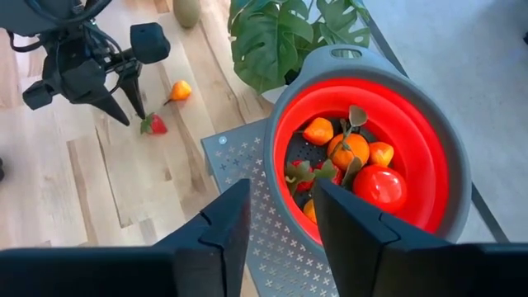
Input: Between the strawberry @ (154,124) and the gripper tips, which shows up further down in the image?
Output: the gripper tips
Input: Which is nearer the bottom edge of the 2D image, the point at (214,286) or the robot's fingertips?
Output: the point at (214,286)
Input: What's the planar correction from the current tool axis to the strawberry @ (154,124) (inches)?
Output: left 7.2 in, down 2.5 in
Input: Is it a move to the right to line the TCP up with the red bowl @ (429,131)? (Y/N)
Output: Y
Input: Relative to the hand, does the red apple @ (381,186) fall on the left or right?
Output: right
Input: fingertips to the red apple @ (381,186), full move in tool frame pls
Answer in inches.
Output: right 4.4 in, down 3.1 in, forward 5.8 in
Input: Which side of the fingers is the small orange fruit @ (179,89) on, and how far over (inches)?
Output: left 5.8 in
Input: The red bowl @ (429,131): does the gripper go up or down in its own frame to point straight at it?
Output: down
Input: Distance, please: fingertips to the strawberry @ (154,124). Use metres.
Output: 0.374 m
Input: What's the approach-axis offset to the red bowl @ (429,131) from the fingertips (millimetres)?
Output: 175 mm
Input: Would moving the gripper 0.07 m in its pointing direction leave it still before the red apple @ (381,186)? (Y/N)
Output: Y
